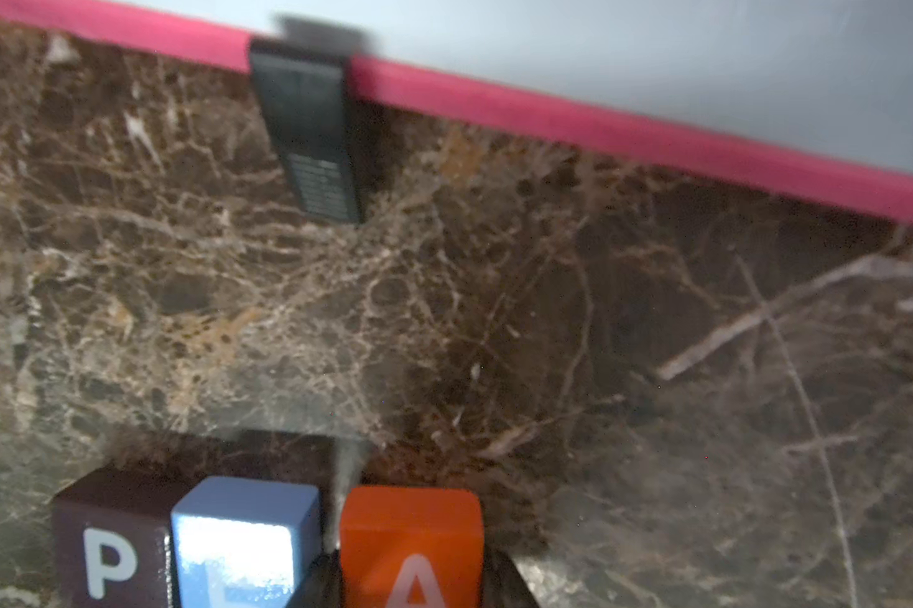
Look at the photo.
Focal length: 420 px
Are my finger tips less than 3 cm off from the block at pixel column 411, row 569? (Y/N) Y
